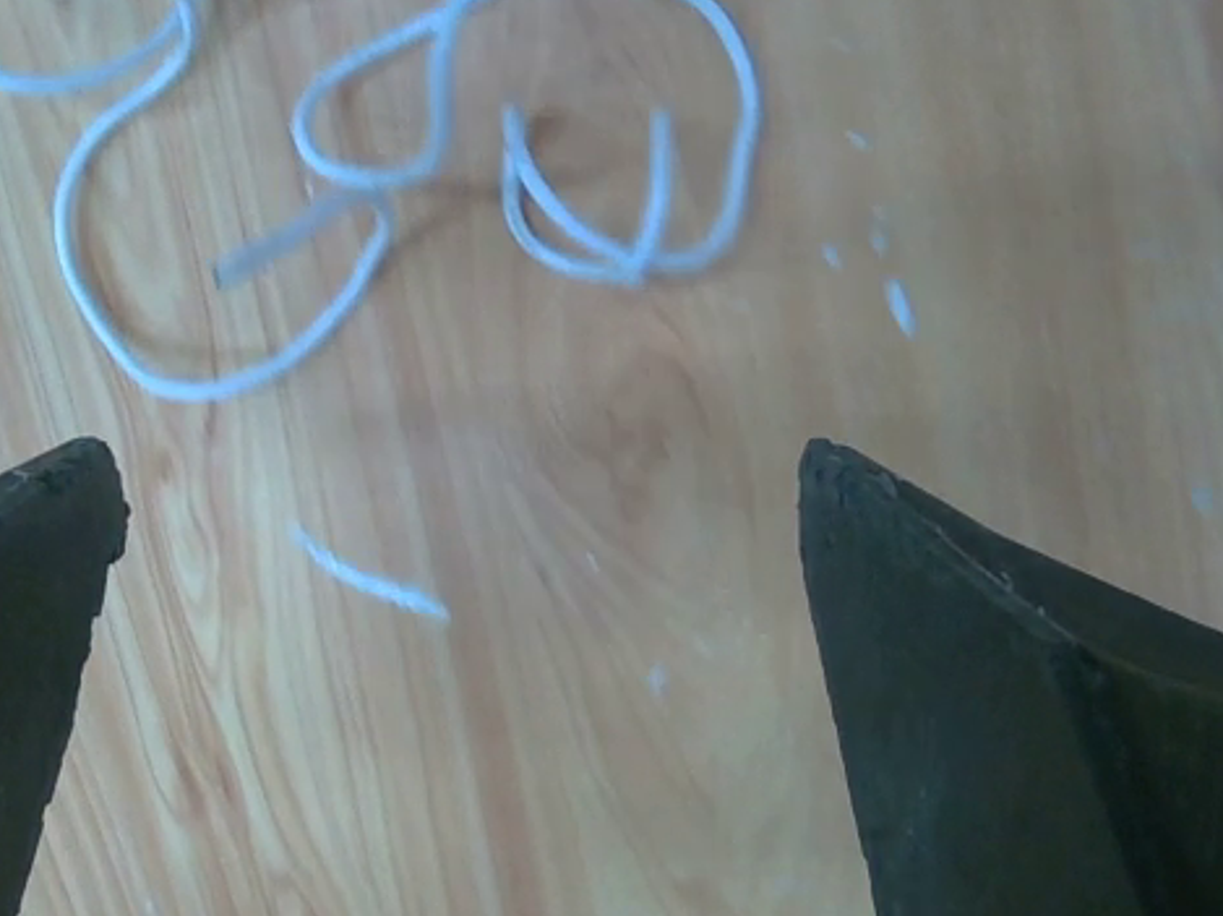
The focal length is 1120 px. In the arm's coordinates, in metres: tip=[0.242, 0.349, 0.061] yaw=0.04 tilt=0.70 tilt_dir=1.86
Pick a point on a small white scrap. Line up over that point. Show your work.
Small white scrap: at (392, 591)
Spot straight below the gripper: (516, 384)
Error right in the image ≈ -0.025 m
Error up in the image ≈ -0.042 m
Image right, in the arm's axes = (cos(yaw), sin(yaw)) = (cos(0.04), sin(0.04)) = (0.999, 0.040)
Image up, in the arm's axes = (-sin(yaw), cos(yaw)) = (-0.040, 0.999)
Move = error right × image right + error up × image up = -0.025 × (0.999, 0.040) + (-0.042) × (-0.040, 0.999) = (-0.023, -0.043) m
Goal = tip + move = (0.242, 0.349) + (-0.023, -0.043) = (0.219, 0.306) m
Distance to move = √((-0.023)² + (-0.043)²) = 0.049 m
Lined up to begin with (within 0.02 m)? 0.049 ≥ 0.02, so no
